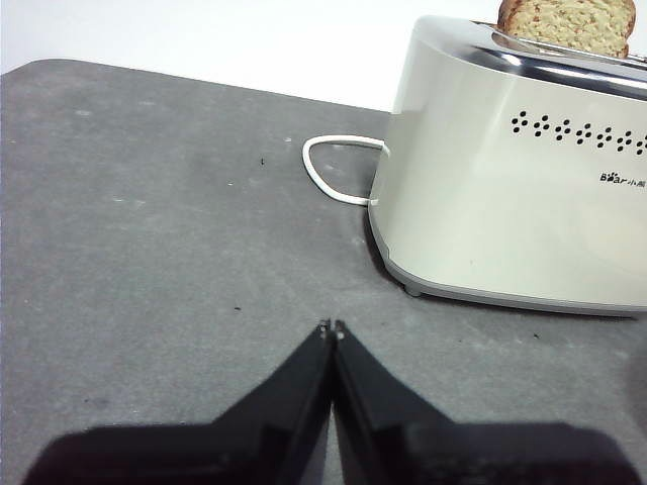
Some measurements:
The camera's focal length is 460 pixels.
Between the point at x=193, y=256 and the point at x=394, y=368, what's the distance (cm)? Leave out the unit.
16.9
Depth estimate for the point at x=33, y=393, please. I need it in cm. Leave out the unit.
23.0
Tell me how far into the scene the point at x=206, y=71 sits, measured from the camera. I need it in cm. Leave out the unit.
73.0
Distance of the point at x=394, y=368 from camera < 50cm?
Yes.
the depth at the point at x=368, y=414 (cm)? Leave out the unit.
8.1
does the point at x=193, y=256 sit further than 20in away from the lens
No.
